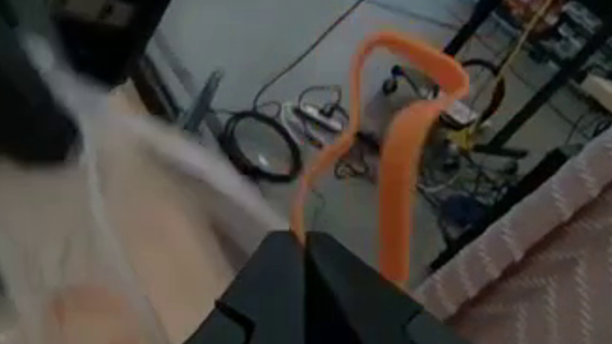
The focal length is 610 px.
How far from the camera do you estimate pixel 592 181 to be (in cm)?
84.6

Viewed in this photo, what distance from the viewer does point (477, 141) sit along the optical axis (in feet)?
8.724

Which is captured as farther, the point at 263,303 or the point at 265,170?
the point at 265,170

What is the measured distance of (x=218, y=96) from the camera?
6.706ft

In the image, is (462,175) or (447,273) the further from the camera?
(462,175)

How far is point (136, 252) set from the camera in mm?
394

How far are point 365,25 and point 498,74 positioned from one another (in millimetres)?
1219

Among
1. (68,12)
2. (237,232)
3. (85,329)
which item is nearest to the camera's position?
(68,12)

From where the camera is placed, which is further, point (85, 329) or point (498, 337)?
point (498, 337)

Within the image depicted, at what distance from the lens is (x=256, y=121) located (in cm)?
203.0

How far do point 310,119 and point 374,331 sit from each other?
218.8 centimetres

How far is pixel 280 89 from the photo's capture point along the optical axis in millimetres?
2324

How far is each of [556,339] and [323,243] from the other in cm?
87.2

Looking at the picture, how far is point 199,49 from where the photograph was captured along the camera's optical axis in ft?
7.250

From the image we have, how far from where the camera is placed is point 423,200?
2325mm

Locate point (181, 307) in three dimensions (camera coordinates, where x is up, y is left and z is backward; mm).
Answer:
(-86, 80, -385)

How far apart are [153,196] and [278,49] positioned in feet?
7.321

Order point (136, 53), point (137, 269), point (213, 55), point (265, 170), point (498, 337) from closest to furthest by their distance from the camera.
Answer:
point (136, 53) < point (137, 269) < point (498, 337) < point (265, 170) < point (213, 55)

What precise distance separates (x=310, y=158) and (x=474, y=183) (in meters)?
0.790

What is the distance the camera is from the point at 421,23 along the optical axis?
405.4 centimetres

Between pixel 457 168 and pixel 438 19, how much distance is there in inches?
81.82

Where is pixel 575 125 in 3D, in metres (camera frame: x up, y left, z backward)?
(0.275, -1.544, -3.729)

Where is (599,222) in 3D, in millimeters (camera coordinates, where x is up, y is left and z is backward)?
(-66, -382, -852)
